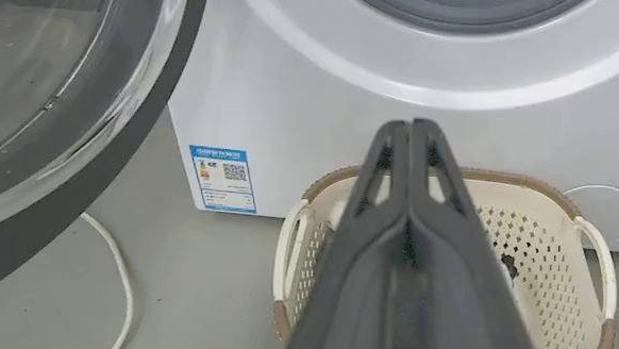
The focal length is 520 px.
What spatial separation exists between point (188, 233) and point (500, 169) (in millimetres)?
415

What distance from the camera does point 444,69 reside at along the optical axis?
0.51m

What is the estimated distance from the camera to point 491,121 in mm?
515

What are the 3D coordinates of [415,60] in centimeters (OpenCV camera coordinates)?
(10.5, -11.5, 51.0)

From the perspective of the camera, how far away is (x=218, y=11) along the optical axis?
19.98 inches

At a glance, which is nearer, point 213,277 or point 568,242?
point 568,242

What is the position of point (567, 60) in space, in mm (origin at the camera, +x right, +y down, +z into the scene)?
(250, -110, 462)

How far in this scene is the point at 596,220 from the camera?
58.0 centimetres

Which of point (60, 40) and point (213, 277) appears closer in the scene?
point (60, 40)

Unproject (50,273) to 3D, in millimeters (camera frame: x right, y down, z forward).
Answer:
(-305, 116, 716)

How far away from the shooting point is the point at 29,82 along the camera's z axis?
36.9cm

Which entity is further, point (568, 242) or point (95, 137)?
point (568, 242)

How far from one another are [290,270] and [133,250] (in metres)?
0.29

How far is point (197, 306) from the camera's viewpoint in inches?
25.90

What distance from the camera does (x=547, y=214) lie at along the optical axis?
0.54 meters

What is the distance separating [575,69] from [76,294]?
620 mm

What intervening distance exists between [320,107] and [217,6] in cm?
14.4

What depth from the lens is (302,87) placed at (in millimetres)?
547

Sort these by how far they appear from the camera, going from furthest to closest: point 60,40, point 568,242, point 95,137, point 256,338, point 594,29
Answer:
point 256,338 → point 568,242 → point 594,29 → point 60,40 → point 95,137

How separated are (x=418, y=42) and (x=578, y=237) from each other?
0.26 m

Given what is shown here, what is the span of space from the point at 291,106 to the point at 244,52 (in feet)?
0.25

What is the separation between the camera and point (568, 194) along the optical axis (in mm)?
556

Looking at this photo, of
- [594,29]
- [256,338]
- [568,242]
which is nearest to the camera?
[594,29]
